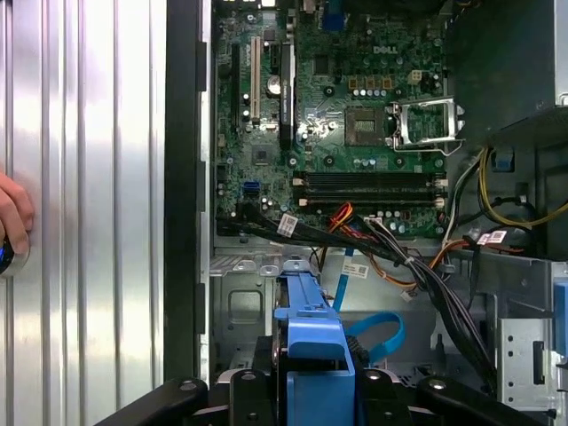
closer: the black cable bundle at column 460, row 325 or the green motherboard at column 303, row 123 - The black cable bundle
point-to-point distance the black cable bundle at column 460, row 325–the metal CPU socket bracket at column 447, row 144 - 7 inches
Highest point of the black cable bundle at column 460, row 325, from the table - 5 inches
